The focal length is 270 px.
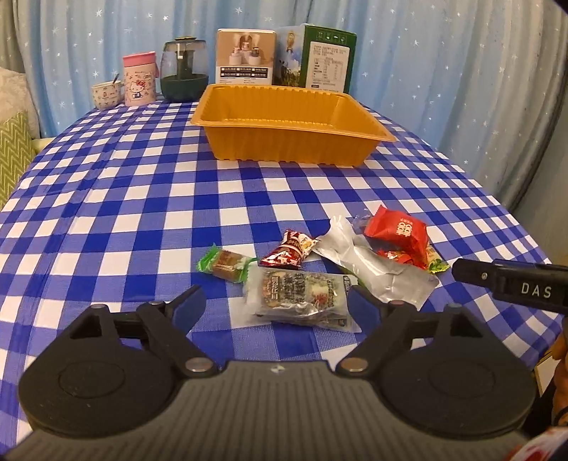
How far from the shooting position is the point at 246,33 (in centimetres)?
47.7

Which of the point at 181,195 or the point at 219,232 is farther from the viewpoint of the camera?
the point at 181,195

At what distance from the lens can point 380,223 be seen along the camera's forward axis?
0.796ft

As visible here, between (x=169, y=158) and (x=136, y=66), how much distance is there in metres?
0.383

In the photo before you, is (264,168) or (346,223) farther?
(264,168)

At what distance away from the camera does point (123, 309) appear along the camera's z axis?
6.62 inches

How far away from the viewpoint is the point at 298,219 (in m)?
0.271

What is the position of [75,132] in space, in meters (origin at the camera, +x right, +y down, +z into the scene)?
(-0.425, -0.196, 0.416)

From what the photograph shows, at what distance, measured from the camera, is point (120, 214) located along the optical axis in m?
0.247

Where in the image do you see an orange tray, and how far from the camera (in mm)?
(291, 142), 329 mm

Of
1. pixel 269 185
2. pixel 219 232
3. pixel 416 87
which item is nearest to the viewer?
pixel 219 232

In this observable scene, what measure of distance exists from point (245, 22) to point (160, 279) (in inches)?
35.11

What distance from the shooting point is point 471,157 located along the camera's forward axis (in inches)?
34.88

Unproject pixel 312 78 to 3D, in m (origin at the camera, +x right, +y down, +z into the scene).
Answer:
(0.077, -0.311, 0.503)

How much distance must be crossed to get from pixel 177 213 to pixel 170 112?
370 mm

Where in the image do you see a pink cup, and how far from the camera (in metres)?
[139, 79], 0.520 metres

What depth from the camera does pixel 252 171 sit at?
334 mm

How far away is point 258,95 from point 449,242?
393mm

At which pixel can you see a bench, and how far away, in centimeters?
(107,199), 26.5 centimeters

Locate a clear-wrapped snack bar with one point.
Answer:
(302,298)

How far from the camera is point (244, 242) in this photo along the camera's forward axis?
0.238 meters

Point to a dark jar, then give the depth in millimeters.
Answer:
(184, 69), 550 millimeters
